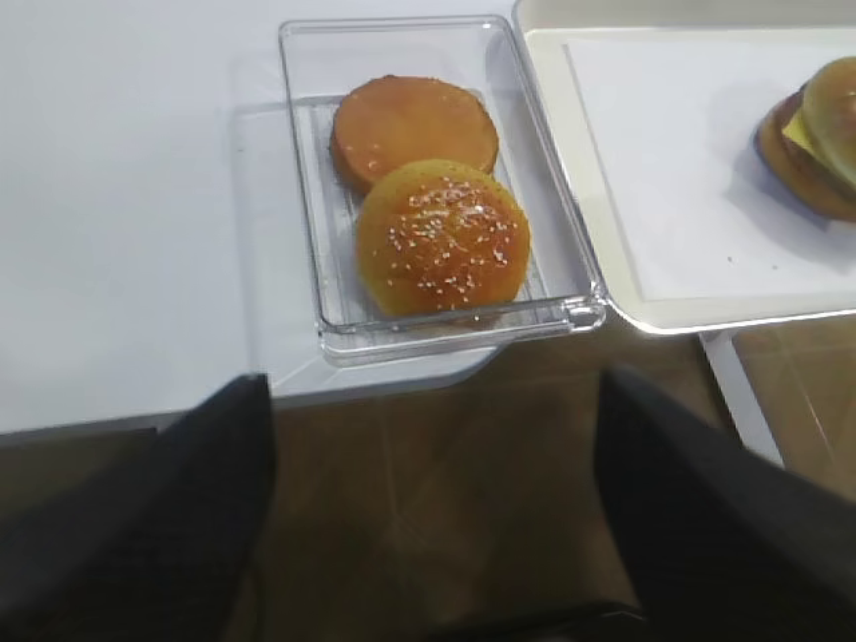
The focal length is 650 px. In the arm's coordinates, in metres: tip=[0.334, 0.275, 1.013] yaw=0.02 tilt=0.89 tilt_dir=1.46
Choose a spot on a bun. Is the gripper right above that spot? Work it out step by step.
Bun: pixel (442, 230)
Spot straight below the gripper: (360, 563)
Error right in the picture ≈ 0.030 m
Error up in the picture ≈ 0.144 m
Picture right, in the arm's axes = (cos(yaw), sin(yaw)) = (cos(0.02), sin(0.02)) = (1.000, 0.020)
Picture up, in the arm's axes = (-sin(yaw), cos(yaw)) = (-0.020, 1.000)
Move = error right × picture right + error up × picture up = 0.030 × (1.000, 0.020) + 0.144 × (-0.020, 1.000) = (0.027, 0.145) m
Goal = tip + move = (0.334, 0.275) + (0.027, 0.145) = (0.361, 0.420) m
Length of the move = √(0.027² + 0.145²) = 0.147 m
Lined up (within 0.02 m)? 0.147 ≥ 0.02, so no
